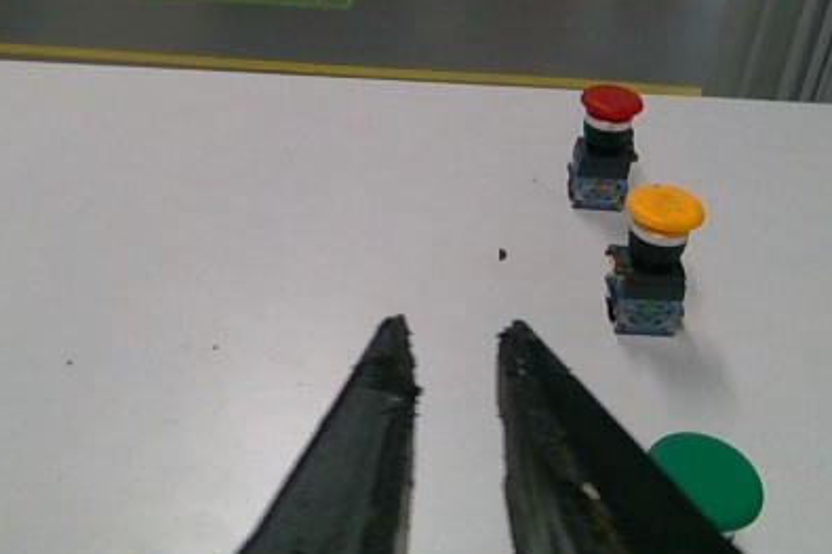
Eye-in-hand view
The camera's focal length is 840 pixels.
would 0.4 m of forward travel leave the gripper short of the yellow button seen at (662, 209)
No
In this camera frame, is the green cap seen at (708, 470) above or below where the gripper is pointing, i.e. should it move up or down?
Down
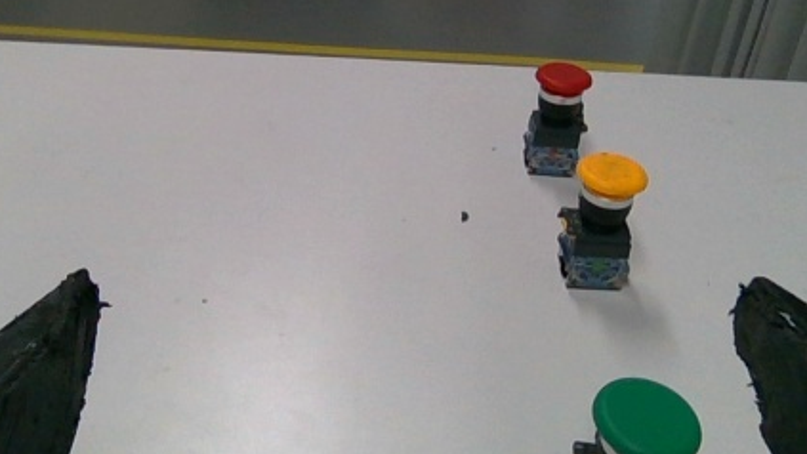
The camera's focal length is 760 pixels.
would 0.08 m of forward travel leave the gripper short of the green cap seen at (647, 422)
Yes
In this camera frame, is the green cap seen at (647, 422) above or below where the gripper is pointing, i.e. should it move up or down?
Down
